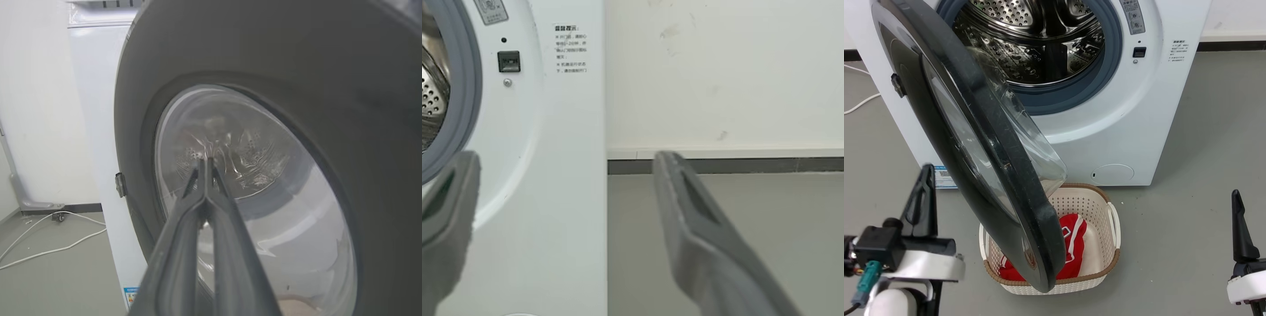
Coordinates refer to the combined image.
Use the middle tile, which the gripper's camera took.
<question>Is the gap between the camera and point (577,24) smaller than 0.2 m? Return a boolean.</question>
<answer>False</answer>
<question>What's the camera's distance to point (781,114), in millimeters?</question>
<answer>1106 mm</answer>
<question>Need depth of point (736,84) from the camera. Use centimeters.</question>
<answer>106.3 cm</answer>
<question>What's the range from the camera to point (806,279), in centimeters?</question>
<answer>86.4 cm</answer>
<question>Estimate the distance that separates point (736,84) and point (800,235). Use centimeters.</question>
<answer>35.3 cm</answer>
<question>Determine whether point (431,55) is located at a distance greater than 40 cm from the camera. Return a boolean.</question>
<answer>True</answer>
